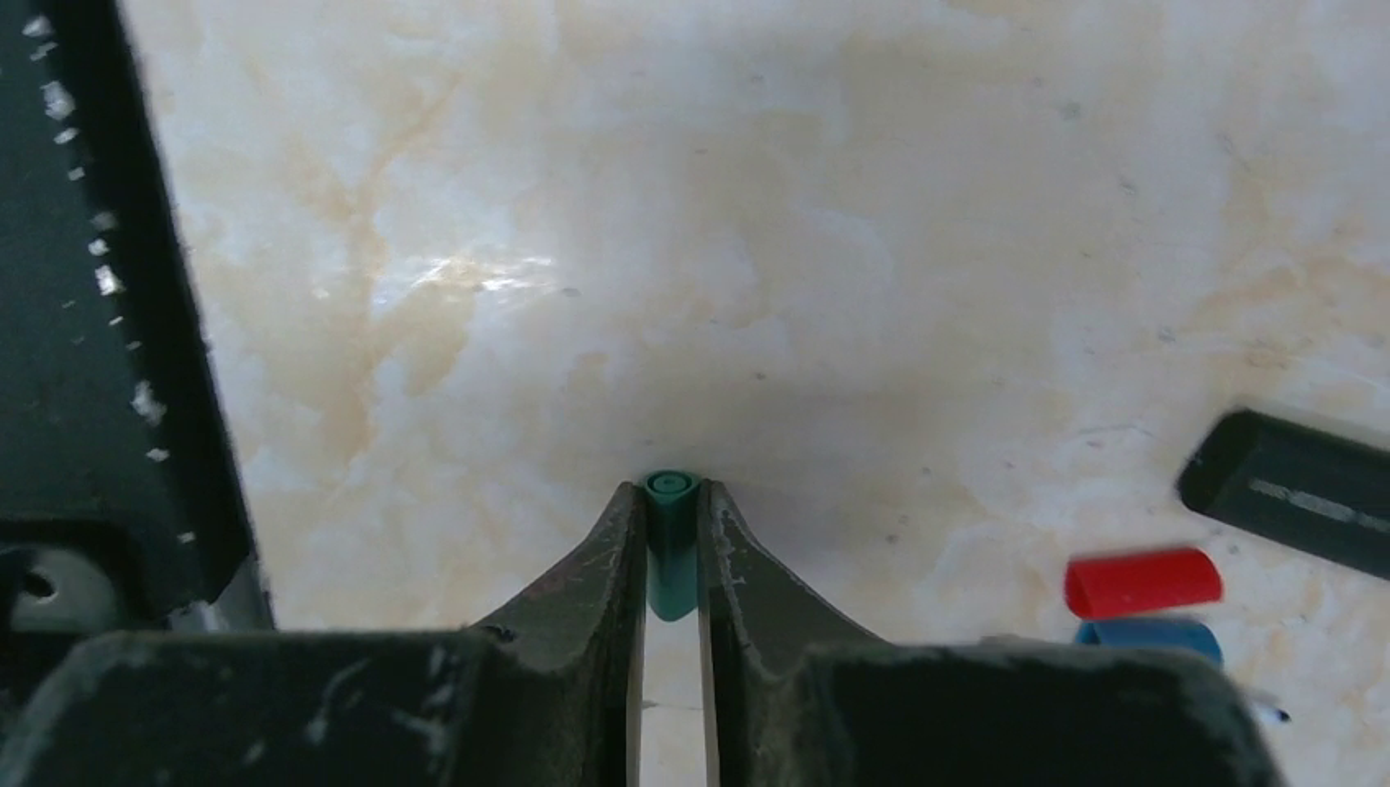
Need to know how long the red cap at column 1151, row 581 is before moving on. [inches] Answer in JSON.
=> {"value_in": 1.3}
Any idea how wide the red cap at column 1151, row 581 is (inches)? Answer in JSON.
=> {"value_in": 0.5}
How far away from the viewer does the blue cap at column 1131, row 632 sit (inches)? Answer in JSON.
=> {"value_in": 6.6}
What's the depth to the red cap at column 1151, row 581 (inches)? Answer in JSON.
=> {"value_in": 6.2}
